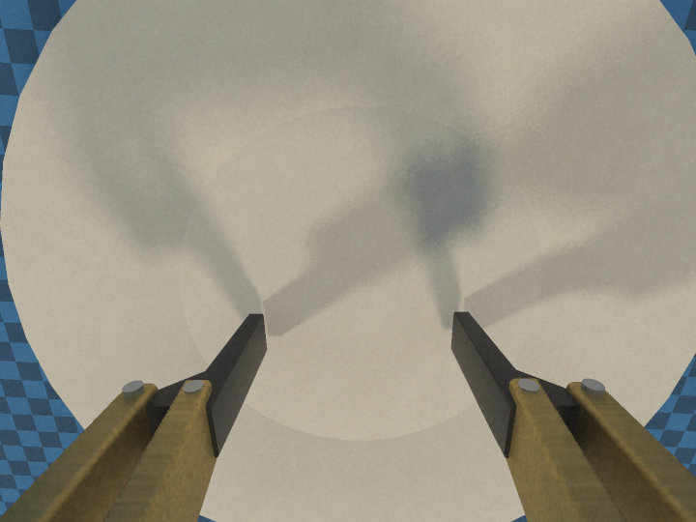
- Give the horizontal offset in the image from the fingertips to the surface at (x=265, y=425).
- That's 4.0 cm to the left.
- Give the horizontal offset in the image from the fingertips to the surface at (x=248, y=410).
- That's 4.7 cm to the left.
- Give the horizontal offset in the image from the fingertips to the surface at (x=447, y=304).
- That's 3.4 cm to the right.
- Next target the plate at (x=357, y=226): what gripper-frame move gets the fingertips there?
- That's 0.1 cm to the left, 3.9 cm up and 0.5 cm forward.
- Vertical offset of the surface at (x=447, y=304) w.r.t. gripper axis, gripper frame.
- Roughly 0.9 cm up.
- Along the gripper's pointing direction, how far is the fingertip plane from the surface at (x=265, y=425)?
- Still 0.5 cm.
